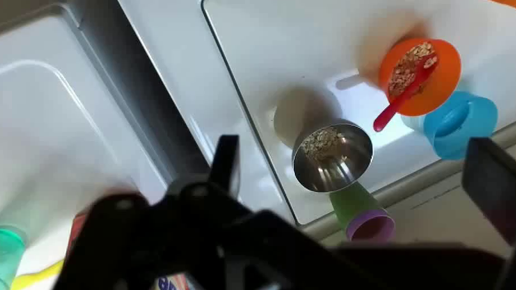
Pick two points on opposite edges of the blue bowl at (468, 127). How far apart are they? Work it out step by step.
Physical span ~ 11.6 cm
Edge pixels: (432, 146), (489, 100)
Span in pixels = sqrt((489 - 432)**2 + (146 - 100)**2) = 73 px
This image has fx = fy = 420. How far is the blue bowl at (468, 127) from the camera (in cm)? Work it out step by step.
Depth = focal length * physical span / span in pixels = 420 * 11.6 / 73 = 66.7 cm
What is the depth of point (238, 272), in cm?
9.6
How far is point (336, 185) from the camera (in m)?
0.638
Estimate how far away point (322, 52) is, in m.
0.577
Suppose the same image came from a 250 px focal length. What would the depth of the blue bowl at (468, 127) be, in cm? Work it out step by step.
Depth = focal length * physical span / span in pixels = 250 * 11.6 / 73 = 39.7 cm
